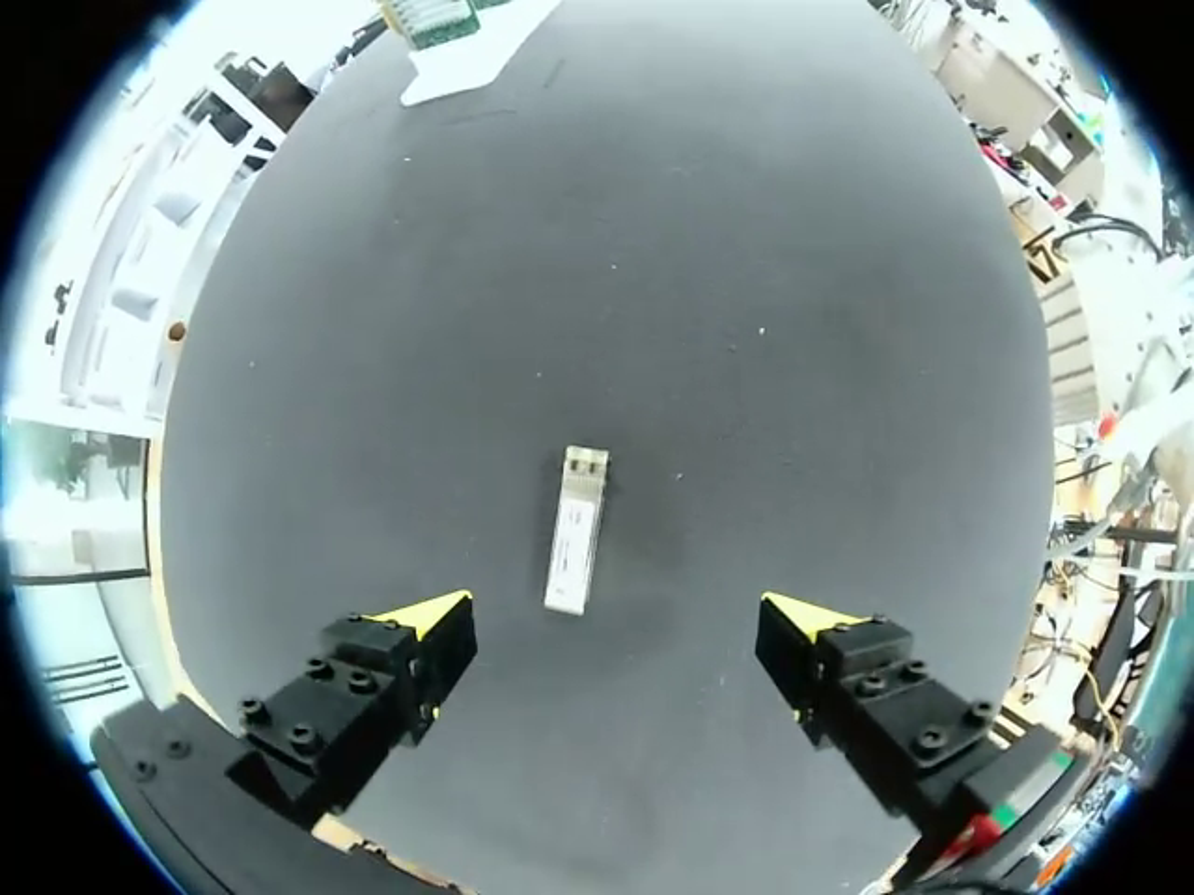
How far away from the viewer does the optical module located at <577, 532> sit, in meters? 0.126 meters from the camera.
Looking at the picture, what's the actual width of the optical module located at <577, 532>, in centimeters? Close to 1.5 centimeters.
